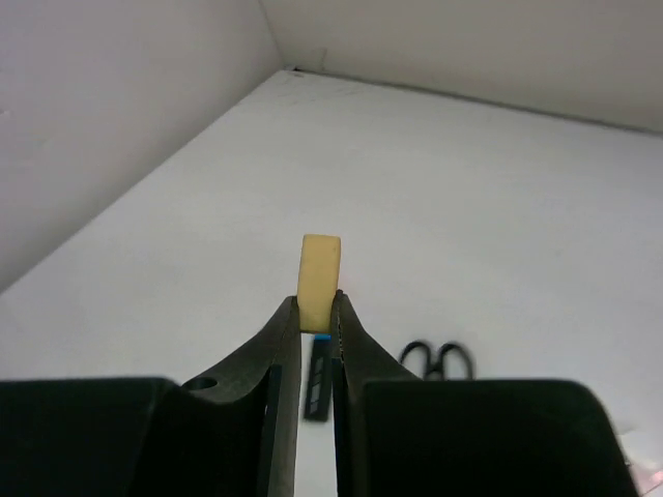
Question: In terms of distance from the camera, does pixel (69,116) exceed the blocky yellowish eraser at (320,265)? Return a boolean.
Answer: True

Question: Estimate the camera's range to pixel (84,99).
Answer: 0.587 m

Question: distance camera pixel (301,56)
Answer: 0.780 m

